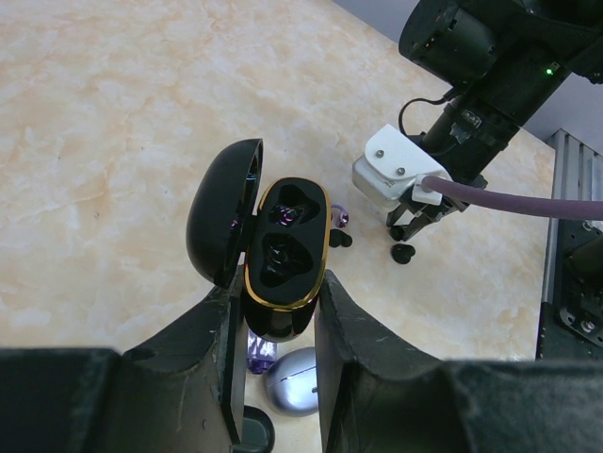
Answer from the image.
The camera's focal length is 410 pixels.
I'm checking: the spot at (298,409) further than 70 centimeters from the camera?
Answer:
nope
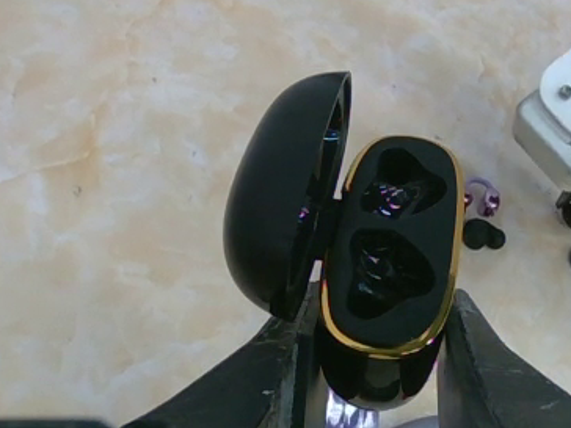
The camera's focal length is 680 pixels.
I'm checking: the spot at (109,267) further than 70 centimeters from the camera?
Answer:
nope
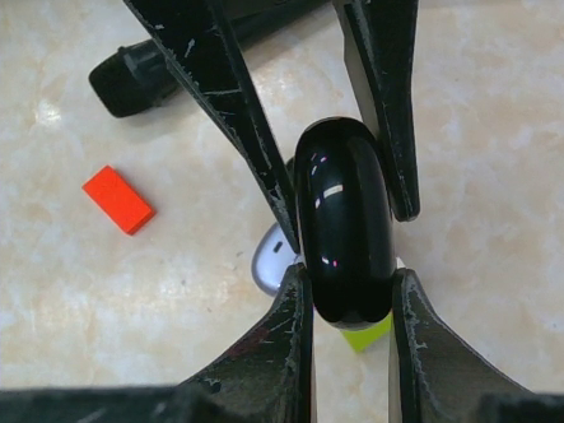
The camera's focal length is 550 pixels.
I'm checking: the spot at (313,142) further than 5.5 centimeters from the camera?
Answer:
yep
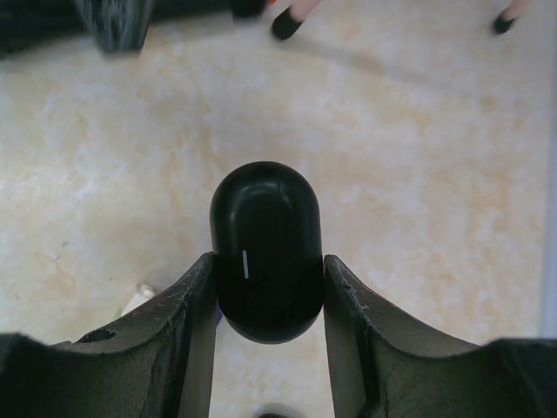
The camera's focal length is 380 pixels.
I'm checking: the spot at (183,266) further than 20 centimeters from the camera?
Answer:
yep
